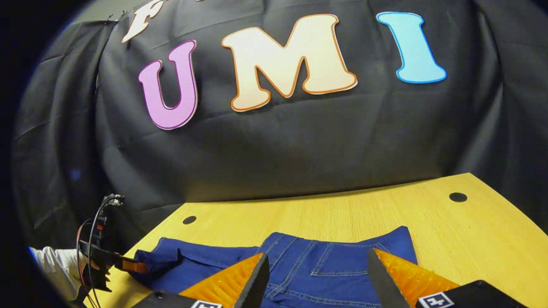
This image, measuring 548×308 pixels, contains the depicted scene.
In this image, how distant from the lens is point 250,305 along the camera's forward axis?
0.083 m

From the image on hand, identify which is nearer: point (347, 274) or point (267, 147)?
point (347, 274)

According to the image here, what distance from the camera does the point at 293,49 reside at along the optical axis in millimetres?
513

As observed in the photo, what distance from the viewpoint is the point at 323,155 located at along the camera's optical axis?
22.86 inches

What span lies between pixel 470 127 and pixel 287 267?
2.321ft

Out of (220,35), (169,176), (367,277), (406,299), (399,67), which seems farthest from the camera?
(169,176)

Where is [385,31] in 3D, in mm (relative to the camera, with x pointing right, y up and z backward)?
(301, 431, -433)

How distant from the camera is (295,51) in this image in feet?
1.686

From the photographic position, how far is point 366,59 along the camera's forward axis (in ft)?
1.545

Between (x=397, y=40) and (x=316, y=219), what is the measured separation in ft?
2.127

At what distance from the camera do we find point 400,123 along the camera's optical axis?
0.487 metres

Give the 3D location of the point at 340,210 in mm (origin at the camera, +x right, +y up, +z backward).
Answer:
(182, -180, -525)

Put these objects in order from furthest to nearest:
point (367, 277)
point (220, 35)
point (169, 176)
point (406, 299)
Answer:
point (169, 176), point (220, 35), point (367, 277), point (406, 299)

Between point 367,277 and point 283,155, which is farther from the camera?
point 283,155

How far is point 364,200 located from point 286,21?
26.40 inches

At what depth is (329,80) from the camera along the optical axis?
51.1 cm

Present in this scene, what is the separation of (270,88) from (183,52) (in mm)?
353

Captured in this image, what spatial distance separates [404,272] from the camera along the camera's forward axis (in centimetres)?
8.4

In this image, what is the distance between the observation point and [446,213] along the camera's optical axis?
332 mm

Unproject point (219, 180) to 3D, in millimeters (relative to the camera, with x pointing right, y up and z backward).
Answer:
(-199, -103, -701)

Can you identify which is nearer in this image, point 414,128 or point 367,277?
point 367,277

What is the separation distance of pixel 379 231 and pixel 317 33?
0.632m

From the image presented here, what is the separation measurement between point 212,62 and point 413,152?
0.700 meters
